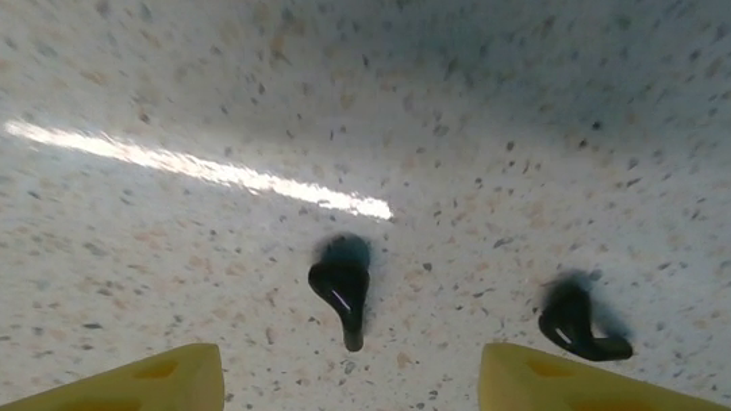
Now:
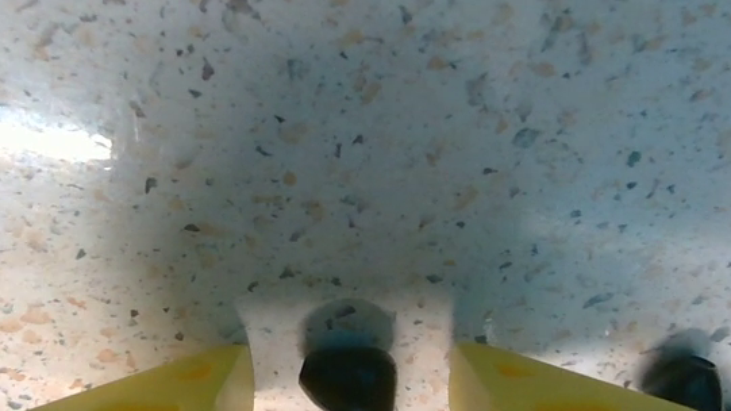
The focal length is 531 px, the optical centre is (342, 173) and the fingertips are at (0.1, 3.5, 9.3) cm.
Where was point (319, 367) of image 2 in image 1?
[320, 278]
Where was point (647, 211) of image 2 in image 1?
[526, 180]
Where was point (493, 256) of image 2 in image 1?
[429, 206]
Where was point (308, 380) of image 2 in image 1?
[316, 288]
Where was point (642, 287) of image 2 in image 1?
[532, 234]
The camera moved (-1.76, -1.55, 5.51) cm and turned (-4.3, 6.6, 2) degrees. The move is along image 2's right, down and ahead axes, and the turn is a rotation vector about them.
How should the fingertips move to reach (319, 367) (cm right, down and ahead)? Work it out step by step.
Match in image 1: (320, 278)
Lens distortion: small
Corrected for the turn = (320, 278) rotated by (4.3, -6.6, -2) degrees = (262, 240)
Disparity in y = 240 - 367 = -127 px
Pixels from centre = 240 - 173 = 67 px
Depth = (focal length × move down - pixels from centre × move ahead) / disparity = (531 × (-1.55) - 67 × 5.51) / (-127) = (-823.05 - 369.17) / (-127) = -1192.22 / (-127) = 9.4 cm
Right of the camera = (x - centre x) × depth / focal length = (319 - 342) × 9.4 / 531 = -0.4 cm
Down from the camera = (y - centre y) × depth / focal length = (367 - 173) × 9.4 / 531 = 3.4 cm
Offset = (right, down, depth) - fingertips = (-0.4, 3.4, 9.4) - (0.1, 3.5, 9.3) = (-0.5, -0.1, 0.1) cm
Between the fingers? yes
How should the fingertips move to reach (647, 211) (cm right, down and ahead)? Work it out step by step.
Match in image 1: (526, 180)
Lens distortion: small
Corrected for the turn = (526, 180) rotated by (4.3, -6.6, -2) degrees = (460, 135)
Disparity in x = 460 - 647 = -187 px
Pixels from centre = 460 - 342 = 118 px
Depth = (focal length × move right - pixels from centre × move ahead) / disparity = (531 × (-1.76) - 118 × 5.51) / (-187) = (-934.56 - 650.18) / (-187) = -1584.74 / (-187) = 8.5 cm
Right of the camera = (x - centre x) × depth / focal length = (647 - 342) × 8.5 / 531 = 4.9 cm
Down from the camera = (y - centre y) × depth / focal length = (211 - 173) × 8.5 / 531 = 0.6 cm
Offset = (right, down, depth) - fingertips = (4.9, 0.6, 8.5) - (0.1, 3.5, 9.3) = (4.8, -2.9, -0.8) cm
Between the fingers? no
